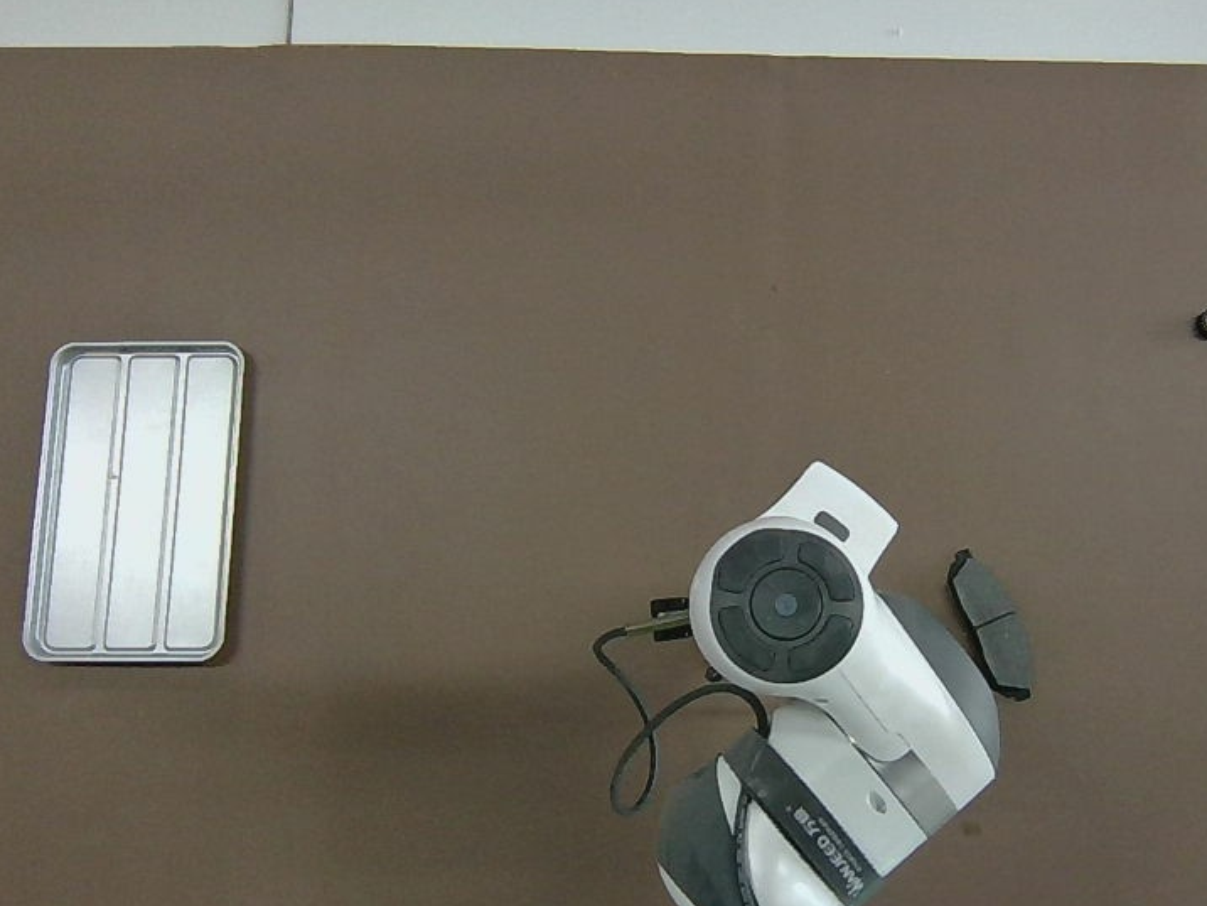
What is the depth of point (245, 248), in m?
0.899
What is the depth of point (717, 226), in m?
0.914
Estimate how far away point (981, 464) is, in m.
0.887
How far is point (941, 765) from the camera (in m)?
0.546
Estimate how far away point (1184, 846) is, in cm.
85.2
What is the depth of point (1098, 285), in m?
0.903
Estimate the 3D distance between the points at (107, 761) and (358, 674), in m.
0.192
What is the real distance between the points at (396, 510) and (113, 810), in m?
0.292
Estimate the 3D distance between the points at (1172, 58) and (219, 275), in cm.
77.4
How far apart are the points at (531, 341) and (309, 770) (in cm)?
36.0
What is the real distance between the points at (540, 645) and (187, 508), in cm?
28.3
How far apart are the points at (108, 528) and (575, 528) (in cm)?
34.6
